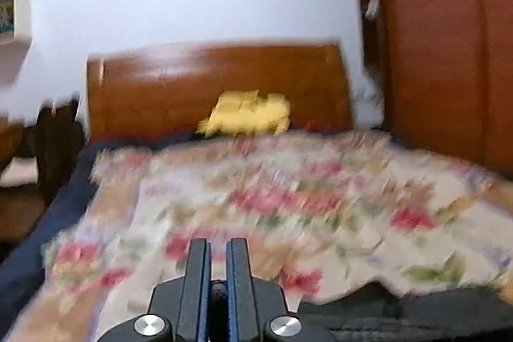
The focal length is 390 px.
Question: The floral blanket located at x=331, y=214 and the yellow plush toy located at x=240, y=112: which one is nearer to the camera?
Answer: Closer: the floral blanket

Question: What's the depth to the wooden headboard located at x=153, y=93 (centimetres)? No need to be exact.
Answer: The camera is 191 cm from the wooden headboard located at x=153, y=93.

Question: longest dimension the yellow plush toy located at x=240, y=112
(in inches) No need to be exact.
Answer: Around 14 in, longest side.

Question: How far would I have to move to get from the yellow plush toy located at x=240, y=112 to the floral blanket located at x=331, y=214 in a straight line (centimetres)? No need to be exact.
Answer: Somewhere around 94 cm.

